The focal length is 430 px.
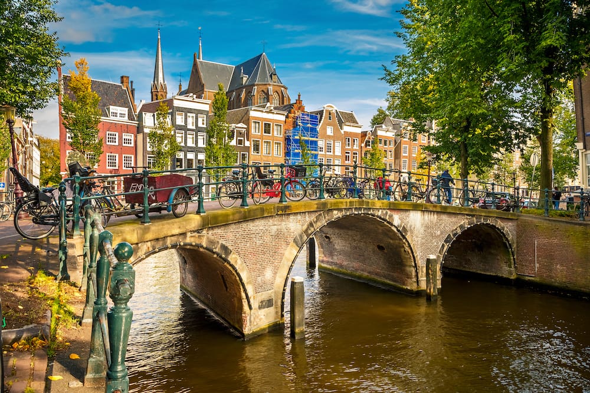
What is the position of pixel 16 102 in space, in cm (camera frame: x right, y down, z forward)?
(-1062, -358, 1642)

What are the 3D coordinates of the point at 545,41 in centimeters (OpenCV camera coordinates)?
(943, -584, 1619)

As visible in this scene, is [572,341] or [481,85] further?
[481,85]

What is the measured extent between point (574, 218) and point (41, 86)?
22542 millimetres

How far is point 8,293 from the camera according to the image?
5469 mm

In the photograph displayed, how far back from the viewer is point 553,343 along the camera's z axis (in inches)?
472

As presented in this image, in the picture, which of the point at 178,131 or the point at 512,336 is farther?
the point at 178,131

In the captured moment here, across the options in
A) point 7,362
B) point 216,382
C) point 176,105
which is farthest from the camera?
point 176,105

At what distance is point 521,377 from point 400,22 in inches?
878

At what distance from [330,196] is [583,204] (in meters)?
10.4

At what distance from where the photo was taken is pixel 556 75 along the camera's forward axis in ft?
58.5

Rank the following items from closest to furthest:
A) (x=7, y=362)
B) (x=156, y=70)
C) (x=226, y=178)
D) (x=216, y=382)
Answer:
(x=7, y=362) < (x=216, y=382) < (x=226, y=178) < (x=156, y=70)

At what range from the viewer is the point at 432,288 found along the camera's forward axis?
53.8 feet

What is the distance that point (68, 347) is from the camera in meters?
4.24

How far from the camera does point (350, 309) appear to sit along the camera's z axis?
15.3m

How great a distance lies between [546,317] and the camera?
1434 centimetres

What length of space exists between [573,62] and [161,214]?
17.4m

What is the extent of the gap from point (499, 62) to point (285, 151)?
105ft

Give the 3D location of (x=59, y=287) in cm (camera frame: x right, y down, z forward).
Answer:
(-318, 124, 581)

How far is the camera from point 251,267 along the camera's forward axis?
11789 mm

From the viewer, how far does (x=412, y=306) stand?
15688mm

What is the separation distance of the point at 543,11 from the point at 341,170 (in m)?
35.4

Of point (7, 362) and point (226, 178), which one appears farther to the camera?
point (226, 178)
